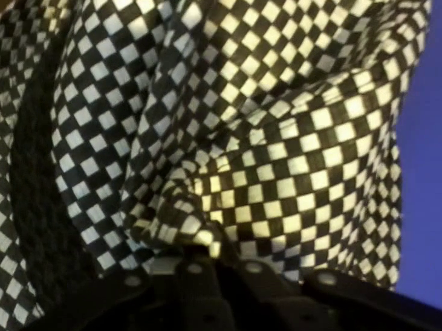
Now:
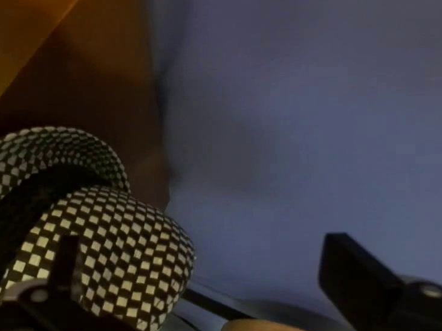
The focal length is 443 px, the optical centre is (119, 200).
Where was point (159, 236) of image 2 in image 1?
moved
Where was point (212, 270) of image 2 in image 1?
hidden
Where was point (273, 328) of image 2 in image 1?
out of view
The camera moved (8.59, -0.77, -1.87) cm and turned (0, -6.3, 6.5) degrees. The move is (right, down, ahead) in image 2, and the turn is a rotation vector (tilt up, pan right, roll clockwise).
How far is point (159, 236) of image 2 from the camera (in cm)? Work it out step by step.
Match in image 1: it moved, so can't triangulate
Depth by eye ≈ 28.1 cm
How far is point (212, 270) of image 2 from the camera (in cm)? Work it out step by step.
Match in image 1: hidden, so can't triangulate
Depth by eye ≈ 78.8 cm
